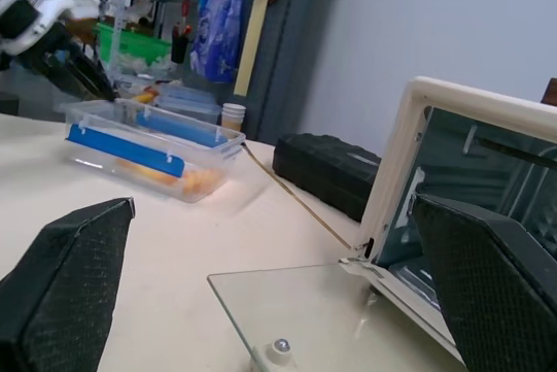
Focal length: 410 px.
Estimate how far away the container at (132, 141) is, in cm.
48.7
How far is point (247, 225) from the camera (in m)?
0.455
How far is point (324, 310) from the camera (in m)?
0.325
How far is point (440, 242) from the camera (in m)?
0.090
